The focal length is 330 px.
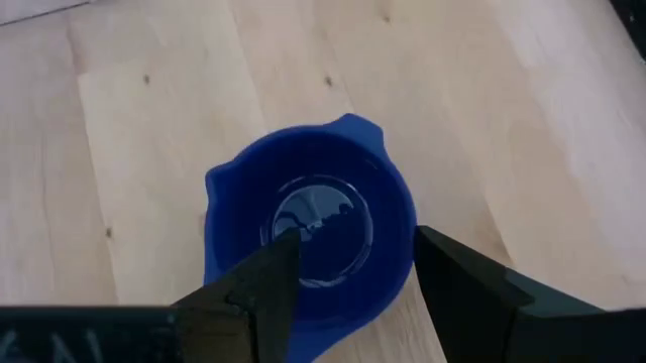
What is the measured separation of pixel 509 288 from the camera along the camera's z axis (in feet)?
0.211

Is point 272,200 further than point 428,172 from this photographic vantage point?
No

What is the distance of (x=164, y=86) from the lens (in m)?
0.176

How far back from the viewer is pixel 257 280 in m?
0.068

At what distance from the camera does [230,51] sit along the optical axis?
0.588 feet

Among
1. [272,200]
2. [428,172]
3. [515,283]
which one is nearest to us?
[515,283]

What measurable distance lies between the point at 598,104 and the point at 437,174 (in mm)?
93

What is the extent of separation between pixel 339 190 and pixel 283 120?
5.2 cm

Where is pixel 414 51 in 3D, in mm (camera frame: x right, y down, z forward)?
(48, -72, 177)

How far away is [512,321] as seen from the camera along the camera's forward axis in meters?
0.059

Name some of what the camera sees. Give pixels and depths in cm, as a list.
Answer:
- dark blue measuring cup (314, 227): 14.6 cm

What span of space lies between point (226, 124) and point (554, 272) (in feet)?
0.575

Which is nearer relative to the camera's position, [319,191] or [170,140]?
[319,191]

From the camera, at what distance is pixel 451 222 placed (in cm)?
15.9

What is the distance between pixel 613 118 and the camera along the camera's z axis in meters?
0.167

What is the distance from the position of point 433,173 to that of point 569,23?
116mm

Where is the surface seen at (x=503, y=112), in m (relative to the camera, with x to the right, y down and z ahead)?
(0.092, -0.037, 0.169)

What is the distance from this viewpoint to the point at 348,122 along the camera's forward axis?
121 millimetres
